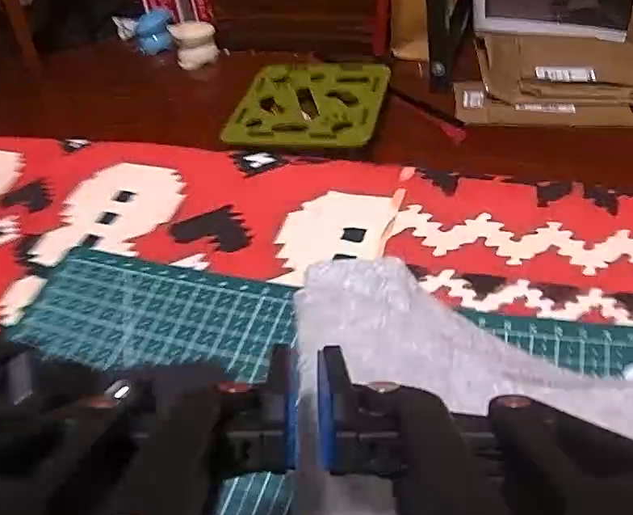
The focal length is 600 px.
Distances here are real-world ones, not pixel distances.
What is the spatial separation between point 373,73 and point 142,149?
989 millimetres

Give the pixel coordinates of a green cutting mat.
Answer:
[163, 314]

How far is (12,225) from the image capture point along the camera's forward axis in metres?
0.32

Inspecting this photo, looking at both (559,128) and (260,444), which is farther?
(559,128)

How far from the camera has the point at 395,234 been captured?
0.28 meters

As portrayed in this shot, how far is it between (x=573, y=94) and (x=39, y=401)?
1270 mm

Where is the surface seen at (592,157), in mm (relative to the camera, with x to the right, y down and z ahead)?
(533, -185, 1063)

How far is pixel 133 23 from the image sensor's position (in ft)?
5.71

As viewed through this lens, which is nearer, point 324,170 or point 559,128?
point 324,170

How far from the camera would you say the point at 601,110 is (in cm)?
113.9

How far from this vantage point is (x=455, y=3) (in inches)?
51.81

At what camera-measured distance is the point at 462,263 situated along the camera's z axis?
0.26 m

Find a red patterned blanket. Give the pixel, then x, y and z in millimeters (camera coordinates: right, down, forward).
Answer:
(567, 241), at (114, -6, 258)

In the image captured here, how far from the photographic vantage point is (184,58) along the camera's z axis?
1547 mm

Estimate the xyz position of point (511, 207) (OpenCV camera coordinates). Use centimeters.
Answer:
(9.4, -2.3, 27.8)

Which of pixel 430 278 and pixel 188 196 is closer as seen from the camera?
pixel 430 278

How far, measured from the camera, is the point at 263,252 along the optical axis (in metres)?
0.28

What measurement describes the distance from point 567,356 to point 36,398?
0.594ft

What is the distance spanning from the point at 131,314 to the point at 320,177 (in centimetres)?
12.1
